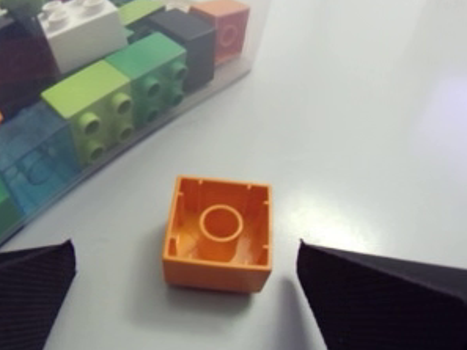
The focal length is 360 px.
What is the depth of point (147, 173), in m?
0.148
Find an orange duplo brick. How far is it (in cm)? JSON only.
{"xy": [219, 240], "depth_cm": 10.2}
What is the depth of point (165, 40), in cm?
12.8
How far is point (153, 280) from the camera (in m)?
0.117
